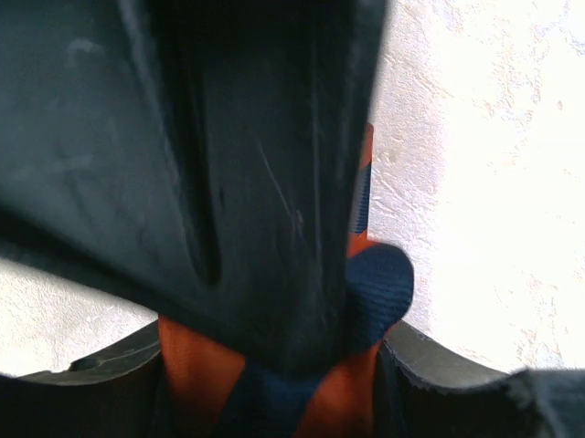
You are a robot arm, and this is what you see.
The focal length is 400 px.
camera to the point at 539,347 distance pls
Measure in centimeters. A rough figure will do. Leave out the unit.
15

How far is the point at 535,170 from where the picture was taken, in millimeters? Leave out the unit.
156

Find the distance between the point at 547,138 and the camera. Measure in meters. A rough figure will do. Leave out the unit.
0.16

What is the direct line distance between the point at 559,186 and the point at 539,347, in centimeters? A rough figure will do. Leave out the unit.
6

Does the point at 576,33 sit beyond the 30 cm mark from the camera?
Nope

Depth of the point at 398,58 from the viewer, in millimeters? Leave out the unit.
162

